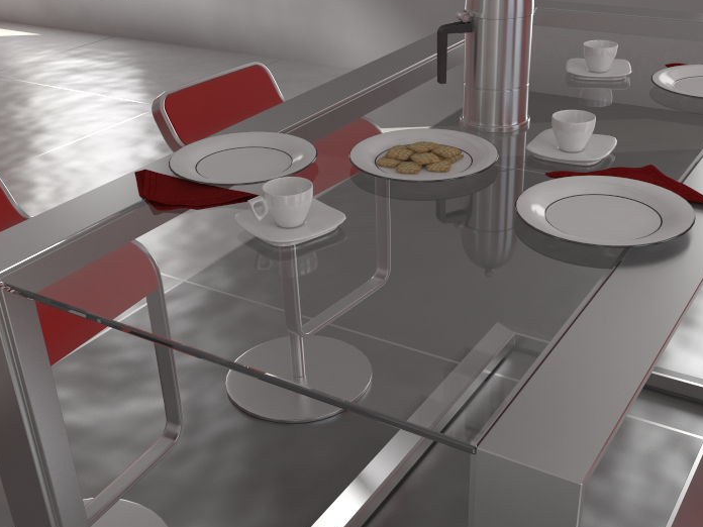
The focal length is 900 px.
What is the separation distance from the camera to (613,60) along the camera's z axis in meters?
1.71

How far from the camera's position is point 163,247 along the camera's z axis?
109 cm

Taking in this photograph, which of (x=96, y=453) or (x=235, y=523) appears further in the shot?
(x=96, y=453)

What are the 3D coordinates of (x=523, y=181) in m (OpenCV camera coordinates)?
(0.24, -0.11, 1.23)

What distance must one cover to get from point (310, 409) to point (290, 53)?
3.76 m

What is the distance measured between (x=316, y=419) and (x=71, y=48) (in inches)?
184

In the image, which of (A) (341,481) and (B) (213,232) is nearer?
(B) (213,232)

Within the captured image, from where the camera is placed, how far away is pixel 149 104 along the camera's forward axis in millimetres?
5028

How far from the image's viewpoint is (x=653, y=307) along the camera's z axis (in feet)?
3.01

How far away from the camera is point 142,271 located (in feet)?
3.39

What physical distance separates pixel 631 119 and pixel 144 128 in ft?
11.8

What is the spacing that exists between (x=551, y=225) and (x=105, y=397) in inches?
69.9

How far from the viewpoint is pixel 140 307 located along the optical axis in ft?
3.15

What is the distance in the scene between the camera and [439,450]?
2269mm

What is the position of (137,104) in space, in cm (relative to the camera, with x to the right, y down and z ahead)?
(-119, -89, 504)

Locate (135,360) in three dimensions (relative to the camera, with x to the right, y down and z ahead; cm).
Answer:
(-65, 29, 270)

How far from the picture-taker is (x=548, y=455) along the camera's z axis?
72cm

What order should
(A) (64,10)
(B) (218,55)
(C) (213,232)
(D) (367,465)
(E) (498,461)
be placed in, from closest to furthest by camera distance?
(E) (498,461), (C) (213,232), (D) (367,465), (B) (218,55), (A) (64,10)

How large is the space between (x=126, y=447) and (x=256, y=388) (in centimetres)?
39

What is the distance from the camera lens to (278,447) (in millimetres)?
2307

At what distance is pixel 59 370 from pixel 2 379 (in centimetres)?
163

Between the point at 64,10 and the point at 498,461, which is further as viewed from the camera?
the point at 64,10

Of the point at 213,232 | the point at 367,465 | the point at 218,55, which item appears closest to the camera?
the point at 213,232
